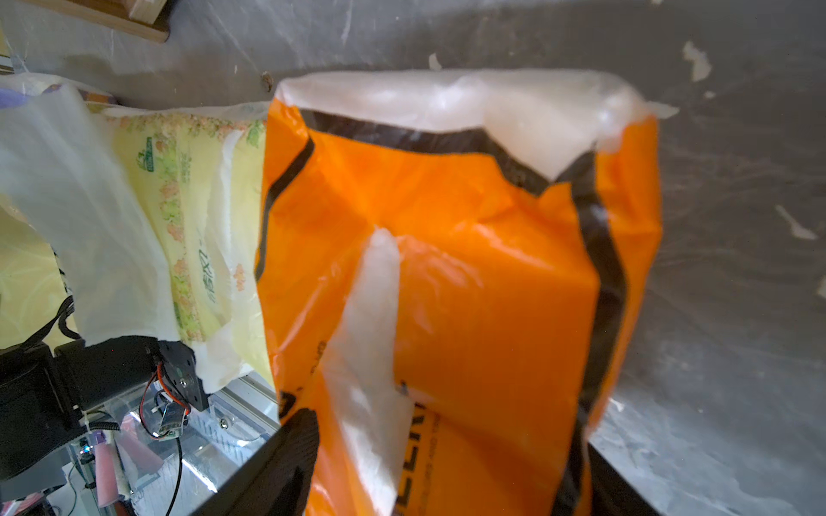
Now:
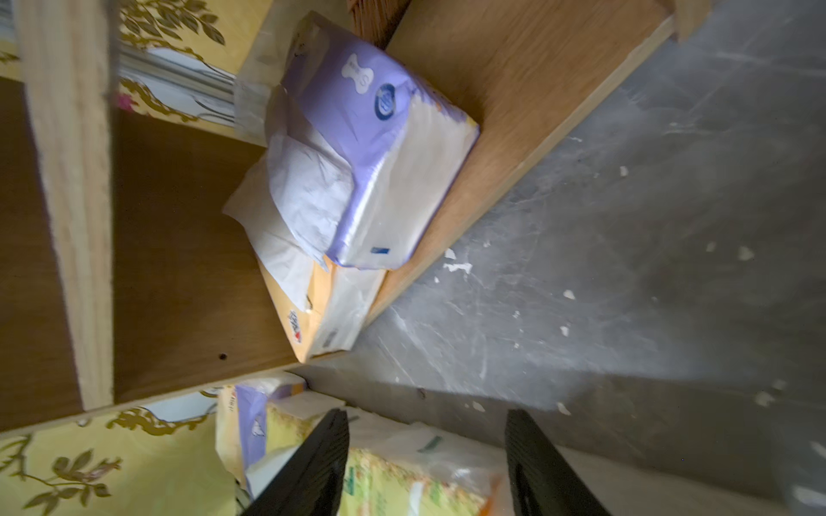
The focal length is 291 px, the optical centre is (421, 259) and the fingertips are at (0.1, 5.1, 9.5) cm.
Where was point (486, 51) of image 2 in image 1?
out of view
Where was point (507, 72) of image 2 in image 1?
out of view
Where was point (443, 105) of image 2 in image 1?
out of view
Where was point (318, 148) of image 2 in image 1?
out of view
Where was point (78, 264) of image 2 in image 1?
out of view
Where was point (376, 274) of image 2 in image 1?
out of view
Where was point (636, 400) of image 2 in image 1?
[521, 28]
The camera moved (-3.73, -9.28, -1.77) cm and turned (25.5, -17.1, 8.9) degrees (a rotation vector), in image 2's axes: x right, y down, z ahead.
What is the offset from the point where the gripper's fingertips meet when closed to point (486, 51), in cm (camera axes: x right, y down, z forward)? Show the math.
Same point in image 1: out of view, so can't triangulate
Estimated depth: about 16.3 cm
Right of the camera: about 3.6 cm
Down from the camera: about -10.9 cm
From the fingertips = (right, down, depth) - fingertips = (3.6, -10.9, 16.3) - (0.1, 5.1, 9.5) = (3.5, -16.0, 6.8) cm
Between the fingers? no
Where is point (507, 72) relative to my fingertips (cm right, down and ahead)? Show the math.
Same point in image 1: out of view, so can't triangulate
Estimated depth: about 15.4 cm
Right of the camera: about 4.5 cm
Down from the camera: about -9.3 cm
From the fingertips = (right, down, depth) - fingertips = (4.5, -9.3, 15.4) - (0.1, 5.1, 9.5) = (4.4, -14.4, 5.9) cm
Between the fingers? no
